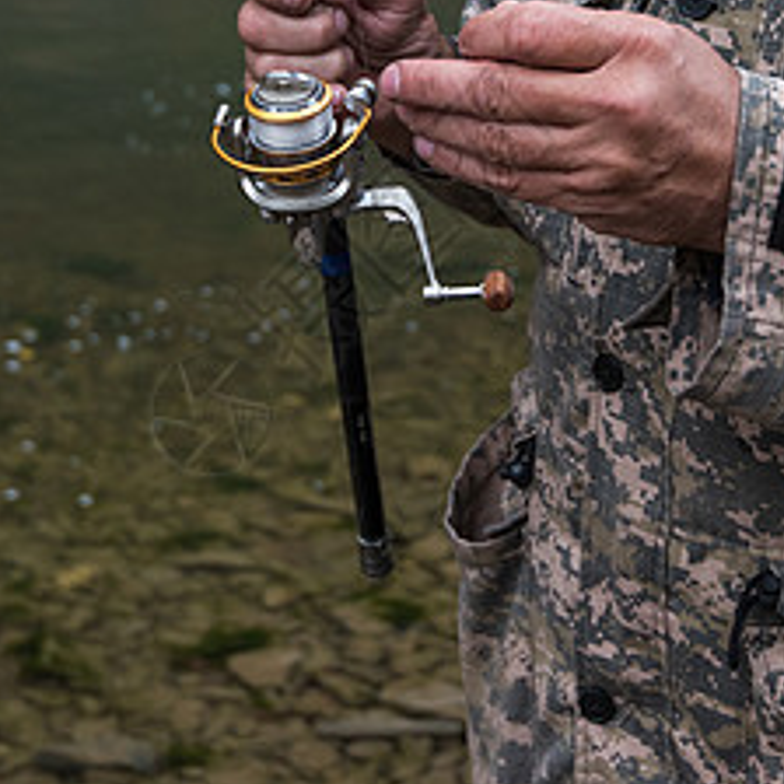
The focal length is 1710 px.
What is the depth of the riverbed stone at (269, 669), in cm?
461.3
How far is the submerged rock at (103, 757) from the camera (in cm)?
421.9
